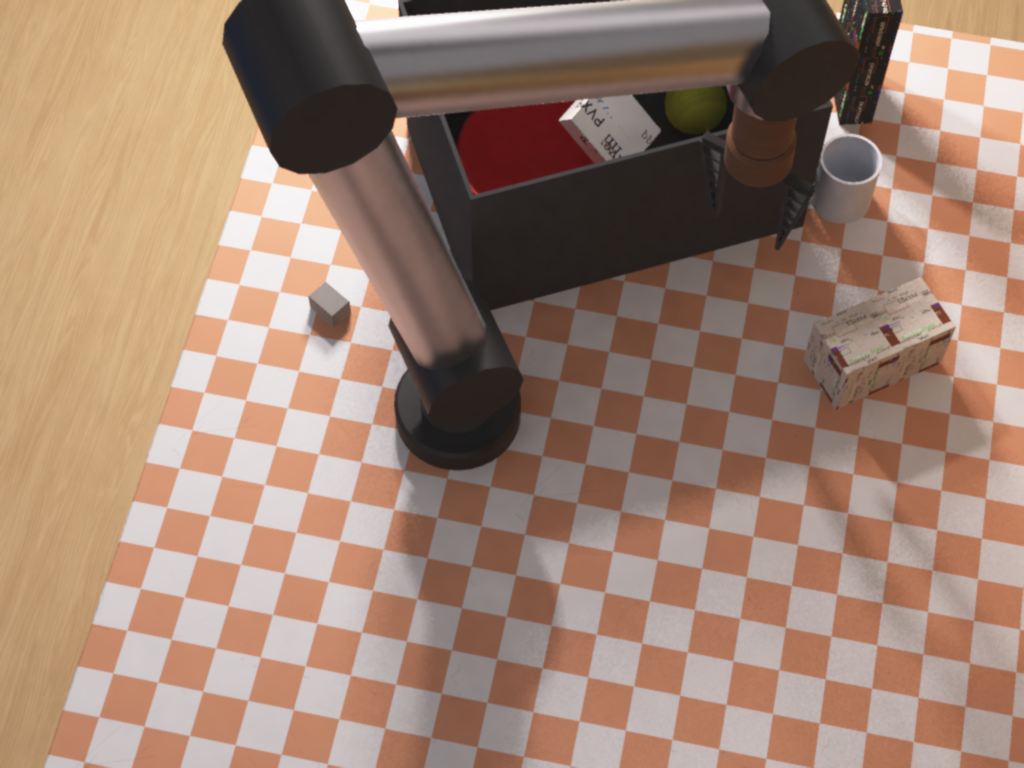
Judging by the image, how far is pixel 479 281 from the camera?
1.99 meters

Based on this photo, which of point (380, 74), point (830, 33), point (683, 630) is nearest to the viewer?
point (380, 74)

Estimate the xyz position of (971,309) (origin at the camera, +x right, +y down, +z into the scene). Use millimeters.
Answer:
(495, -80, 2049)

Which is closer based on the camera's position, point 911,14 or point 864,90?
point 864,90

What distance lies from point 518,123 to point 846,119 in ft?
1.22

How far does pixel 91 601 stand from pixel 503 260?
987mm

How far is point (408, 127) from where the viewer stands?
214.9cm

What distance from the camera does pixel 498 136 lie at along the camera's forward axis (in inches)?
83.83

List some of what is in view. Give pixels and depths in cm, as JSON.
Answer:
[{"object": "box", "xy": [878, 343], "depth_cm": 194.0}]

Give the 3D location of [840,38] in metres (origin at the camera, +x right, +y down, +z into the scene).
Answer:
(0.271, -0.285, 1.571)

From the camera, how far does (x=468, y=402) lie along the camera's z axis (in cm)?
184.6

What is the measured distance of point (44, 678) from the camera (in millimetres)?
2589

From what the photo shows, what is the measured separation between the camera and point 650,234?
2.01 metres

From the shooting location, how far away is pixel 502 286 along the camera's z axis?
2.01 meters

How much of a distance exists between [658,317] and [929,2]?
1360 millimetres

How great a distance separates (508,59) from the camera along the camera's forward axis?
1.46m

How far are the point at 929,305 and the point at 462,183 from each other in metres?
0.50

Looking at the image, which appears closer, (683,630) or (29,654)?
(683,630)
